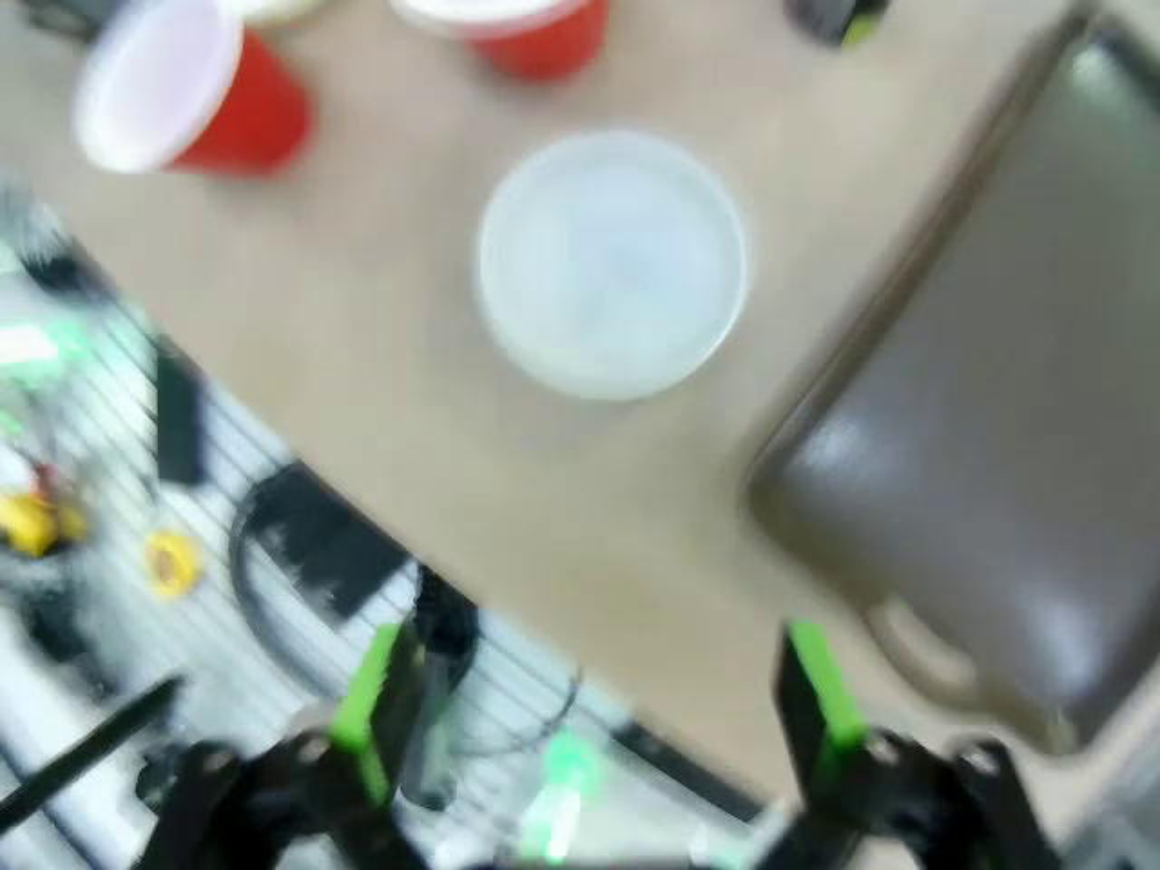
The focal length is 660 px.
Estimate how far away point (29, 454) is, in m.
0.50
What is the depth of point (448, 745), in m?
0.49
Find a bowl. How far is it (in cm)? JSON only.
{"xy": [611, 265], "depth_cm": 30.7}
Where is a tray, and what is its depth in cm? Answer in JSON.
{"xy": [1015, 454], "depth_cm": 28.6}
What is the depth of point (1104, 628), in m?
0.29
